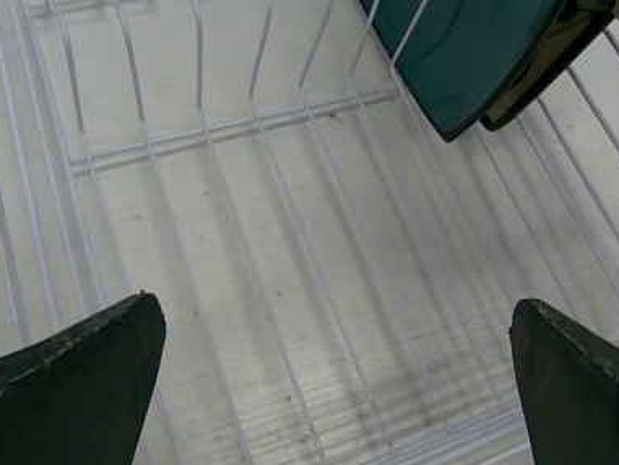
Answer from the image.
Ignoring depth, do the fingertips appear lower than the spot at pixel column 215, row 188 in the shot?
Yes.

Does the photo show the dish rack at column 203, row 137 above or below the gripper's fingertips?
The dish rack at column 203, row 137 appears above the gripper's fingertips in the photo.

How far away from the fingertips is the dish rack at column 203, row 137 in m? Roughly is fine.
Distance is 0.23 metres.

